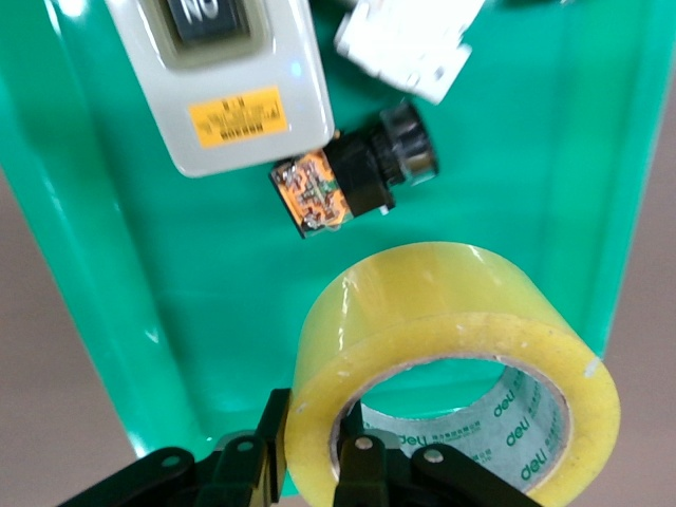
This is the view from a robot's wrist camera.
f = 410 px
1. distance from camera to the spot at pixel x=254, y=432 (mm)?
Close to 133 mm.
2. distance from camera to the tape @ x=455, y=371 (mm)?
Close to 256 mm.
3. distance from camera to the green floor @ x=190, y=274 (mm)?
Close to 212 mm.
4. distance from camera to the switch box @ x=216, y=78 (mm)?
Close to 128 mm.
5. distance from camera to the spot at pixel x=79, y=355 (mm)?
Close to 231 mm.
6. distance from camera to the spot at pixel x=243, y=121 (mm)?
Close to 135 mm.
